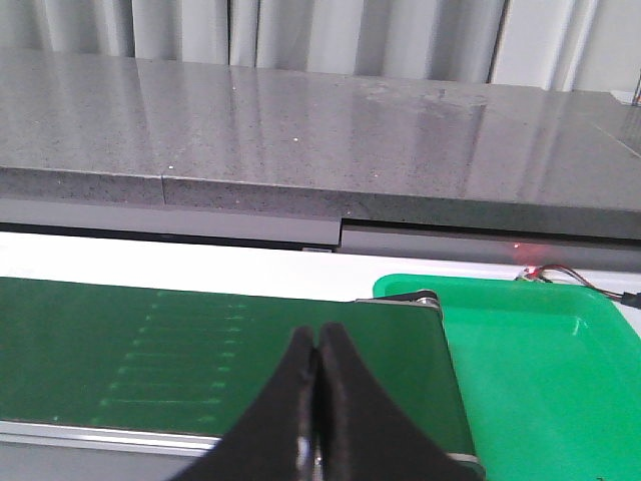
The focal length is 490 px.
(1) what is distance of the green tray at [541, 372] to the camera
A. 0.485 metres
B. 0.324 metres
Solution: A
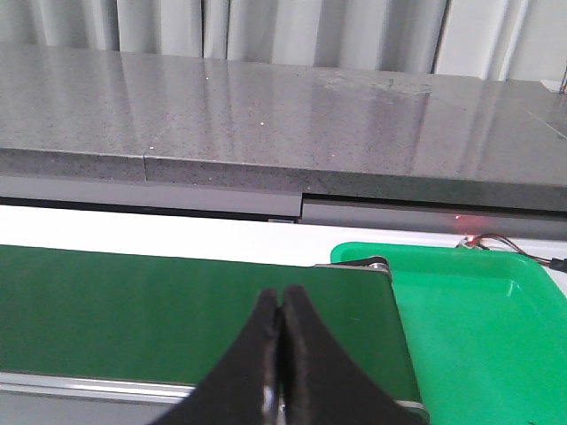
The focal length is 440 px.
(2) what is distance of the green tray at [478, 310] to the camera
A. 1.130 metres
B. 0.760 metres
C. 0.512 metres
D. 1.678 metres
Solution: C
